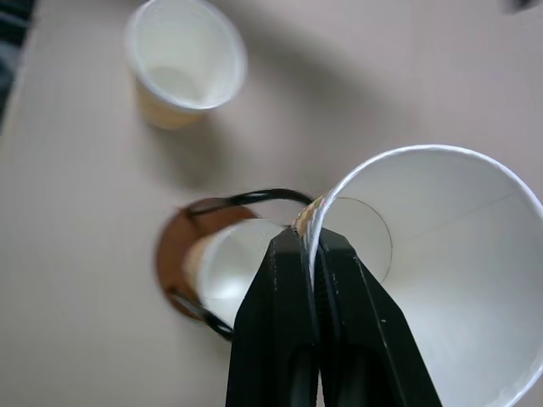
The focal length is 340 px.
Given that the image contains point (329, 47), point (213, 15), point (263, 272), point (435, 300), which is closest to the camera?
point (263, 272)

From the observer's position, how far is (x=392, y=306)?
6.6 cm

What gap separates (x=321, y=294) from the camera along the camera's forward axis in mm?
70

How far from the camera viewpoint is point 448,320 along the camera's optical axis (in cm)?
10.9

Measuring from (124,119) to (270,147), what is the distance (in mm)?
137

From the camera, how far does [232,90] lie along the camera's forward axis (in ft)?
0.763

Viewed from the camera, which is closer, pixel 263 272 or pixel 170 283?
pixel 263 272

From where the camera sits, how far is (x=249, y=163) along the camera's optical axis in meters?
0.326

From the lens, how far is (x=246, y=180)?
0.324m

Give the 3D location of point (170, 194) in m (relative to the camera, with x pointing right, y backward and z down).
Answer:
(-0.083, -0.289, -0.008)

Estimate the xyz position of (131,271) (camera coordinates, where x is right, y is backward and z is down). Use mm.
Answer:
(-109, -269, 55)

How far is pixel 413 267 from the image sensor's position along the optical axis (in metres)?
0.134

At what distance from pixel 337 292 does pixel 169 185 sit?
9.73 inches

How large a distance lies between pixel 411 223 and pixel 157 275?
213 mm

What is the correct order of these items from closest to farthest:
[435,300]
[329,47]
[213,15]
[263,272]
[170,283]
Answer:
[263,272]
[435,300]
[213,15]
[170,283]
[329,47]

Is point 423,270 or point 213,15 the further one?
point 213,15

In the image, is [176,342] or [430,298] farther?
[176,342]

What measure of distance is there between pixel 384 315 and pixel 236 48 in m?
0.219

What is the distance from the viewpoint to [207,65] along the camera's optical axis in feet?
0.871

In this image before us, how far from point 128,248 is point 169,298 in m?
0.053

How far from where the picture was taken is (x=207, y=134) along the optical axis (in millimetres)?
309

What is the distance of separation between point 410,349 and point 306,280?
0.073 feet

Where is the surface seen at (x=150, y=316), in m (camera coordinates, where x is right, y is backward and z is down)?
(-0.095, -0.274, 0.093)
